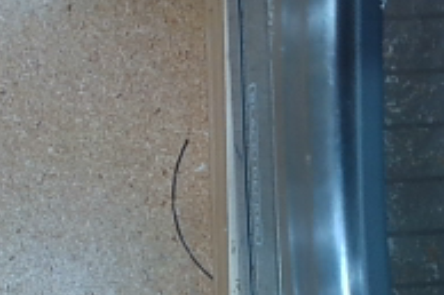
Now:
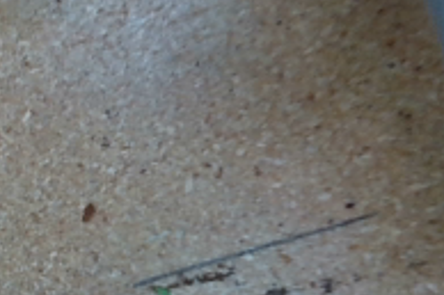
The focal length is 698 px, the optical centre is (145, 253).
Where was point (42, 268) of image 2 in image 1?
out of view
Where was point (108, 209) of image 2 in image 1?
out of view
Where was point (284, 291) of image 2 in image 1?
out of view
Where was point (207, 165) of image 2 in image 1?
out of view
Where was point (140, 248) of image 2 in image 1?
out of view
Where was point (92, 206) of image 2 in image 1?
out of view
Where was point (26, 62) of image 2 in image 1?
out of view
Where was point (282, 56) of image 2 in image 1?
out of view
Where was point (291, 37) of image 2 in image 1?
out of view
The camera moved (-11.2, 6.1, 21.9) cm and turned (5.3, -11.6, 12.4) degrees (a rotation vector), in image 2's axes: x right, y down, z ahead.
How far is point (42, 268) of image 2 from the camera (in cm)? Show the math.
In image 1: out of view, so can't triangulate
Depth ≈ 18.1 cm
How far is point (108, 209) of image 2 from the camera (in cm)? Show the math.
In image 1: out of view, so can't triangulate
Depth ≈ 17.9 cm
